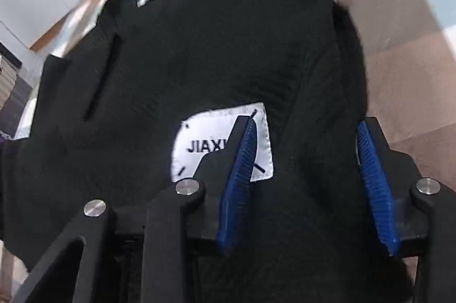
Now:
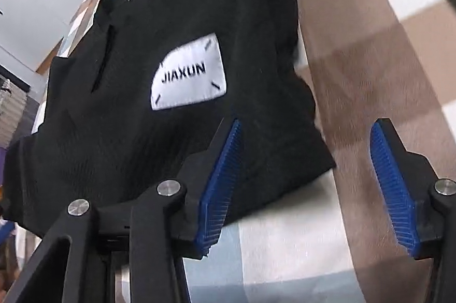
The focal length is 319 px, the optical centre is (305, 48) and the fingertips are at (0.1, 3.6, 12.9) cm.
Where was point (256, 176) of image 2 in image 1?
[310, 276]
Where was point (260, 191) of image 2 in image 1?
[313, 293]
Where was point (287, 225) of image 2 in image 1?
out of view
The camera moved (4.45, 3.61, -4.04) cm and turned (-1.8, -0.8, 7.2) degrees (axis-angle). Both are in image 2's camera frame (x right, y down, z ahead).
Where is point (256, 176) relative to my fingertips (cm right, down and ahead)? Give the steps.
In image 1: (310, 276)
Lens distortion: too large to triangulate
Depth ≈ 16.9 cm
Right of the camera ≈ -2.8 cm
Down from the camera ≈ 7.3 cm
From the fingertips = (right, down, depth) - fingertips = (-2.8, 7.3, 16.9) - (0.1, 3.6, 12.9) = (-2.9, 3.7, 4.0) cm
Would the fingertips close on that exact spot? no
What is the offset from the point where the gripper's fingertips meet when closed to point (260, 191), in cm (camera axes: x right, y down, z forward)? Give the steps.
In image 1: (313, 293)
Lens distortion: too large to triangulate
Depth ≈ 16.3 cm
Right of the camera ≈ -2.5 cm
Down from the camera ≈ 8.0 cm
From the fingertips = (right, down, depth) - fingertips = (-2.5, 8.0, 16.3) - (0.1, 3.6, 12.9) = (-2.6, 4.4, 3.4) cm
Would the fingertips close on that exact spot? no
